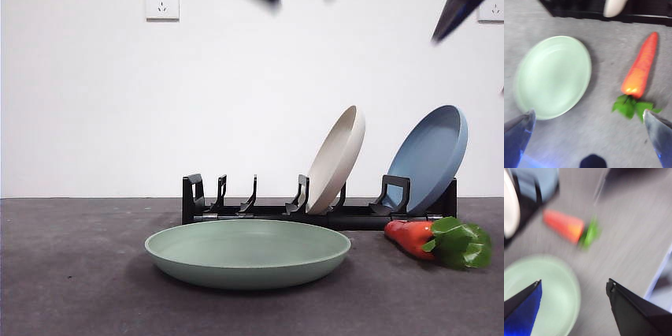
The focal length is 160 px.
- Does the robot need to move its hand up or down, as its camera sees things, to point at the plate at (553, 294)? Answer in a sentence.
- To be aimed dead at the plate at (553, 294), I should move in my camera view down.
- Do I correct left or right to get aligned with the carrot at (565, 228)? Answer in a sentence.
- Compared with the jaws, the carrot at (565, 228) is off to the left.
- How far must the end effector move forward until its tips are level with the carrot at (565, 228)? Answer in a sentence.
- Measured along the approach axis, the fingertips are short of the carrot at (565, 228) by 29.9 cm.
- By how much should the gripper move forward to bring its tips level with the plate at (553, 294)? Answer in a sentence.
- Along the gripper's pointing direction, the plate at (553, 294) lies ahead of the fingertips by 18.5 cm.
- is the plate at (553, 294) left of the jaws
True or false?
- True.
